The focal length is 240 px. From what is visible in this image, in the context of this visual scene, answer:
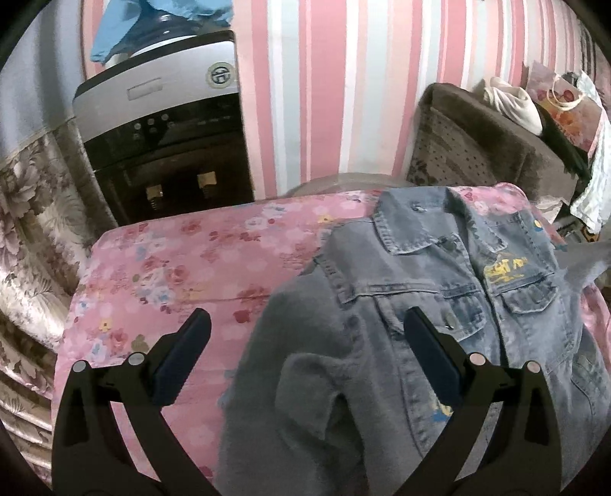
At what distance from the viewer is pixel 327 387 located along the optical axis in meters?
0.145

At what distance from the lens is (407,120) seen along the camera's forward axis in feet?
2.457

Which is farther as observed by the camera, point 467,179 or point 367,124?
point 367,124

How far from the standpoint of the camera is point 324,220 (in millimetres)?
346

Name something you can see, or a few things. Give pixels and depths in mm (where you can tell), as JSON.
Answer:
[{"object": "pink floral cover", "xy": [182, 263], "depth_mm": 287}, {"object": "blue denim jacket", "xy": [470, 290]}, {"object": "water dispenser", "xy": [165, 126]}]

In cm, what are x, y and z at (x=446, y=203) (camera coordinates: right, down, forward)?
(25.1, -7.4, 36.1)

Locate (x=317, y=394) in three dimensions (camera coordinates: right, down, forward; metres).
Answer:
(0.009, 0.107, 0.145)

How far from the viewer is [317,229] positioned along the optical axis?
1.083ft

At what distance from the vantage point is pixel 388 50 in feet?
1.786

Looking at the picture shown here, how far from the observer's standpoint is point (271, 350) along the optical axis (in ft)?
0.569

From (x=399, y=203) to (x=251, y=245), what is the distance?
236 mm

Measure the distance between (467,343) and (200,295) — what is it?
0.956 ft

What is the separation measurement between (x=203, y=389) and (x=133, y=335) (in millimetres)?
112

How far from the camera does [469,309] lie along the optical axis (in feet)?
0.601

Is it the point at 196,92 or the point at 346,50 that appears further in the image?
the point at 346,50

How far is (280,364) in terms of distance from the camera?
0.166 meters

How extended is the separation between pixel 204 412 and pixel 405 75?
0.979 meters

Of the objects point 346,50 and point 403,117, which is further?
point 403,117
